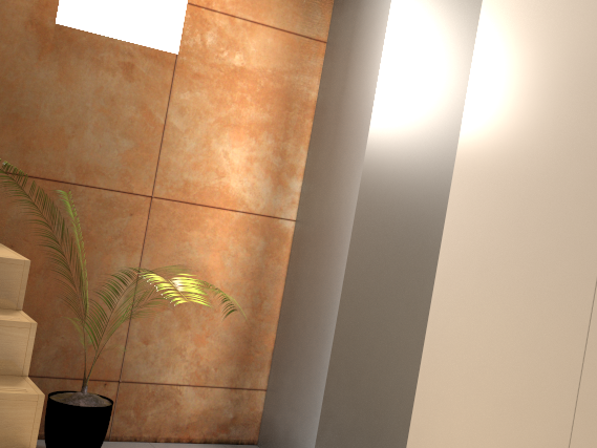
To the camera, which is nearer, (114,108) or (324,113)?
(114,108)

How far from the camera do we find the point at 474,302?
10.7 feet

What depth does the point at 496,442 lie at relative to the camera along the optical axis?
120 inches

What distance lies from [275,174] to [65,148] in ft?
3.59

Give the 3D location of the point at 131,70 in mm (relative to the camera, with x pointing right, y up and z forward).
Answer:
(-800, 737, 4508)

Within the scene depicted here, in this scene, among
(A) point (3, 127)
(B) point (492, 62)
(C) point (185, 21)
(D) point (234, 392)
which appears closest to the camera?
(B) point (492, 62)

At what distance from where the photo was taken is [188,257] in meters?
4.73

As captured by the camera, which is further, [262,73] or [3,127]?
[262,73]

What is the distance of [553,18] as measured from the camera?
310 centimetres

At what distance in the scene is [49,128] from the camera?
4353 millimetres

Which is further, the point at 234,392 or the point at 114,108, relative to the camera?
the point at 234,392

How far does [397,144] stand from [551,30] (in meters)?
1.08

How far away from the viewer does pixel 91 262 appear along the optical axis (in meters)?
4.50

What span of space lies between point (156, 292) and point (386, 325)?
1293mm

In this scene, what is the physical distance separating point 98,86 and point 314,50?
3.87 ft

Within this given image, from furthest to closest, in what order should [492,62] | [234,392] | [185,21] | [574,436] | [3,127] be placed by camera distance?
[234,392] > [185,21] > [3,127] > [492,62] > [574,436]

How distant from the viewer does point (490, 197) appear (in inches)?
128

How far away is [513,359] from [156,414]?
2263 mm

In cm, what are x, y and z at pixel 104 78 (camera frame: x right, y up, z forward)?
(-92, 69, 445)

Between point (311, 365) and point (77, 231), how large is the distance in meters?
1.30

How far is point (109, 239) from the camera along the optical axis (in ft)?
14.9

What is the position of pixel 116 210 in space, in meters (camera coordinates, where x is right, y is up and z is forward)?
(-0.87, 0.07, 4.54)

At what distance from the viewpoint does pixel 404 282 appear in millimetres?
3905
